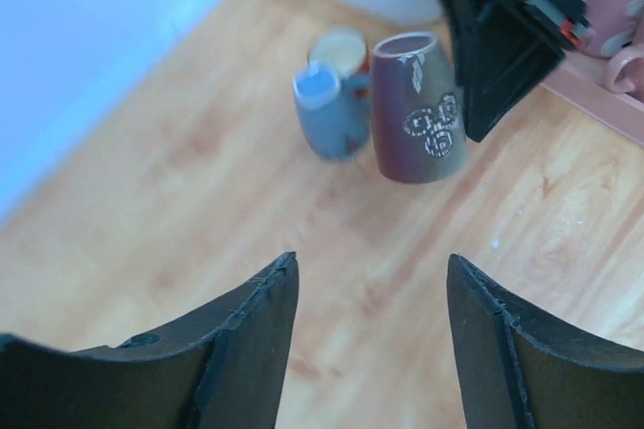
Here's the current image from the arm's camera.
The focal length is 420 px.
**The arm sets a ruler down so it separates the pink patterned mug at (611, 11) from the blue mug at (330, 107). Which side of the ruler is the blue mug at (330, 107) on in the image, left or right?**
left

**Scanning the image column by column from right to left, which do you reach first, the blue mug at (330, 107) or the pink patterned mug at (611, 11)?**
the pink patterned mug

